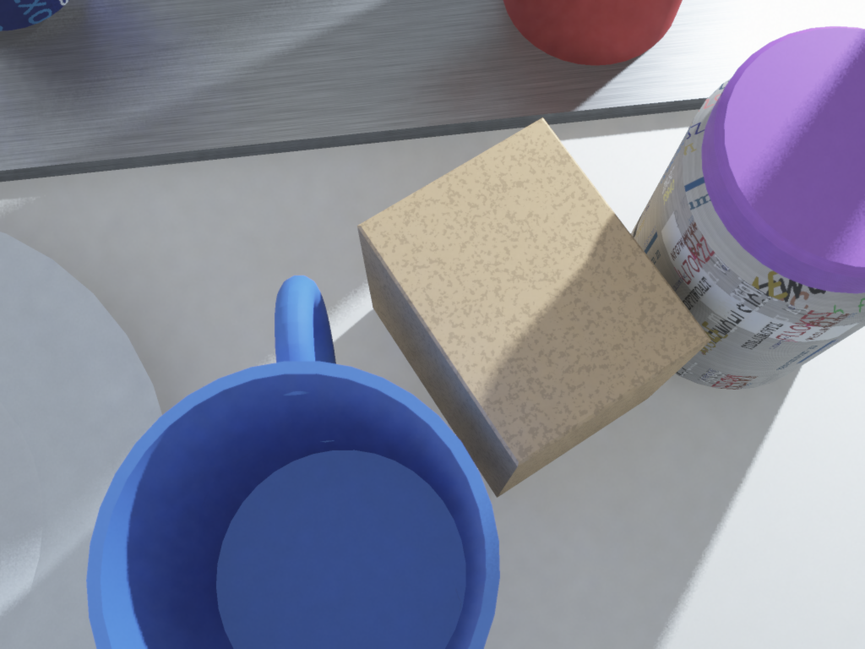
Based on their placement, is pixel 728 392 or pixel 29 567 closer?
pixel 29 567

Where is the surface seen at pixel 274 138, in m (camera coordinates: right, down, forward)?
(-0.060, -0.071, 0.344)

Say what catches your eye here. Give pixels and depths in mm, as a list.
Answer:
- mug (296, 514): 308 mm

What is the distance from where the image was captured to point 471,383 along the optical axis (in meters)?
0.246

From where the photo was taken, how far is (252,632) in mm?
296

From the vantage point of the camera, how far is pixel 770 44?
0.773 ft

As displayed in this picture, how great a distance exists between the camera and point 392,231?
0.258 m

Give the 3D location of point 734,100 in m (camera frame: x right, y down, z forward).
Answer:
(0.076, -0.057, 0.230)

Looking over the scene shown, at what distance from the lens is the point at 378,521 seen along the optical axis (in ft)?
1.007

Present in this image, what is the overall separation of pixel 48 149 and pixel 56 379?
0.091 meters

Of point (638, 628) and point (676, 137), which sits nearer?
point (638, 628)

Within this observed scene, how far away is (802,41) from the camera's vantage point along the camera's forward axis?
0.770ft

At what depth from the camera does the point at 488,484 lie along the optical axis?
313 millimetres

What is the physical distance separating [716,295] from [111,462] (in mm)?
200

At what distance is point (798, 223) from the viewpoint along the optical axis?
0.220 m

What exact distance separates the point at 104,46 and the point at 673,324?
0.246 m

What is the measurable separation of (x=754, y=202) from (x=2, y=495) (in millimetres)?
257

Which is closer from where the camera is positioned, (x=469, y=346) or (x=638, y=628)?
(x=469, y=346)
